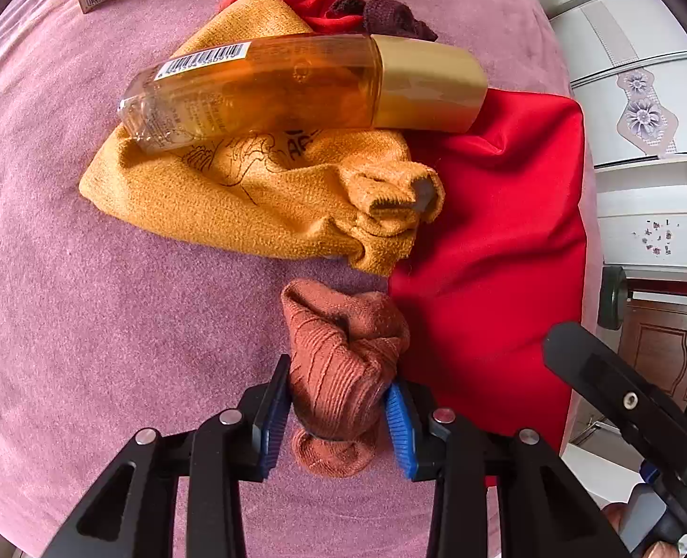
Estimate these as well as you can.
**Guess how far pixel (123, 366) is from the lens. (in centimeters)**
9.3 centimeters.

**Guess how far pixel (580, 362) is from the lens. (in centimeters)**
6.8 centimeters.

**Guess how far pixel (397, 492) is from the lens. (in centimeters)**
13.9 centimeters.

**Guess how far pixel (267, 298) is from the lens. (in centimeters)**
11.4 centimeters.

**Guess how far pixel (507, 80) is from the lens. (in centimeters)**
17.6 centimeters.

